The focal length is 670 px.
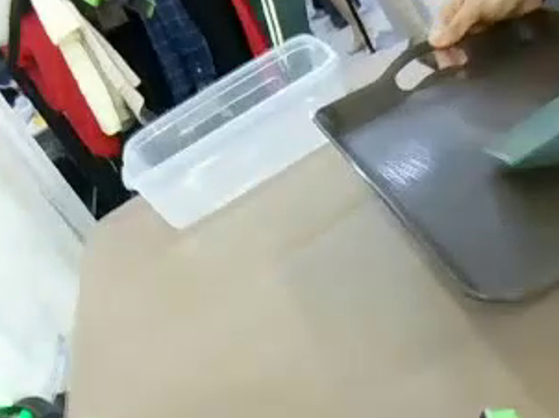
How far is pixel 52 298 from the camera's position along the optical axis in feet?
7.121

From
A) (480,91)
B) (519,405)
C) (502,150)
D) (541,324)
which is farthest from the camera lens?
(480,91)

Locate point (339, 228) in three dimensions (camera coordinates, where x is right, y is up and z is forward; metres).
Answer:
(0.064, -0.020, 0.709)

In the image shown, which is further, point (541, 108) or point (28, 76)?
point (28, 76)

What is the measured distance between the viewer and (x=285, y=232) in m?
0.761

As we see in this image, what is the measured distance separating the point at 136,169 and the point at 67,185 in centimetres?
175.5

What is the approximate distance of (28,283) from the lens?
2.116 m

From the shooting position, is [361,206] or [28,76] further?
[28,76]

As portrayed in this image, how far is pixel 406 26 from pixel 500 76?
283.5 centimetres

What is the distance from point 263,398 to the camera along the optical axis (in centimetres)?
54.8

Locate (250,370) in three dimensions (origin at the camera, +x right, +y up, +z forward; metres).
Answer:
(-0.026, -0.145, 0.588)

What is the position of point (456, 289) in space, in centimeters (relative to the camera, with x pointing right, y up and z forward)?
(14.5, -6.6, 53.6)

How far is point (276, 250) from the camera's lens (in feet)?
2.418

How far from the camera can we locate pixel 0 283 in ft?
6.796

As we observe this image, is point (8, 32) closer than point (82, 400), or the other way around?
point (82, 400)

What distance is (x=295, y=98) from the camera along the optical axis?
83.4cm

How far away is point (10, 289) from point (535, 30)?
1904 millimetres

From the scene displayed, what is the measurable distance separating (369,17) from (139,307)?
10.522 feet

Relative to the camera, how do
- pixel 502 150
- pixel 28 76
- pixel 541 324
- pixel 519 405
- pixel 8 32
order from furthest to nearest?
pixel 28 76 > pixel 8 32 > pixel 502 150 > pixel 541 324 > pixel 519 405

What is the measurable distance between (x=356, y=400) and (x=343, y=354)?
0.058 metres

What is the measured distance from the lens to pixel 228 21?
1.976m

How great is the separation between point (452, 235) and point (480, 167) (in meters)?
0.080

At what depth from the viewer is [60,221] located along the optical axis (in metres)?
2.321
